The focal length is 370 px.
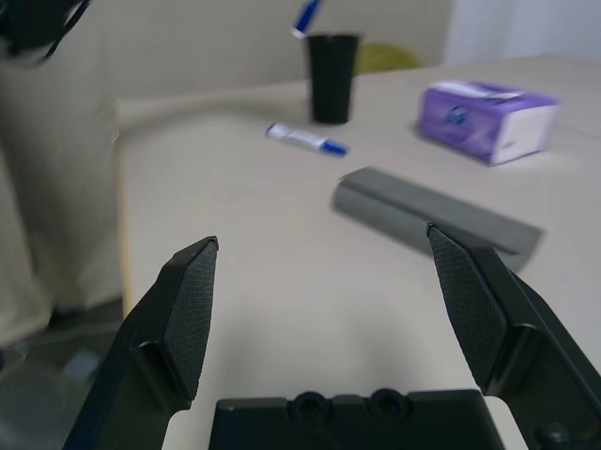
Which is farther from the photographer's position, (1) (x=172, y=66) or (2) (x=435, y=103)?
(1) (x=172, y=66)

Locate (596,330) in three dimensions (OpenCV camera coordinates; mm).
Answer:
(182, 64, 221)

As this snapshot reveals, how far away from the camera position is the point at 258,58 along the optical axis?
3.536 ft

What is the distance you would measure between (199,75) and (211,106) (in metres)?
0.46

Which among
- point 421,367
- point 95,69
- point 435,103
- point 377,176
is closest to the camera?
point 421,367

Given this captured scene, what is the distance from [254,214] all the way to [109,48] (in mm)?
841

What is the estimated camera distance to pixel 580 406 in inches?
2.55

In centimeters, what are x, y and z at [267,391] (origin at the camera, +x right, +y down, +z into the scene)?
(-1.5, 8.7, 19.2)

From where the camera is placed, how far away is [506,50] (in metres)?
1.37

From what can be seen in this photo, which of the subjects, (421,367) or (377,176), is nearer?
(421,367)

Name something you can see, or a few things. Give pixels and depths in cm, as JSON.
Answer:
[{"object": "black tapered cup", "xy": [332, 77], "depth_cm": 50.3}]

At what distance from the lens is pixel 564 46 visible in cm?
122.0

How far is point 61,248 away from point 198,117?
803mm

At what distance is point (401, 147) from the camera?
0.47 m

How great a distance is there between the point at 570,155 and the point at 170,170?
477 millimetres

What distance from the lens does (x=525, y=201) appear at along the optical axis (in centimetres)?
35.2

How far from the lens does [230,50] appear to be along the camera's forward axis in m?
1.04

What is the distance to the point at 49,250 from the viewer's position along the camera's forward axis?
3.612ft
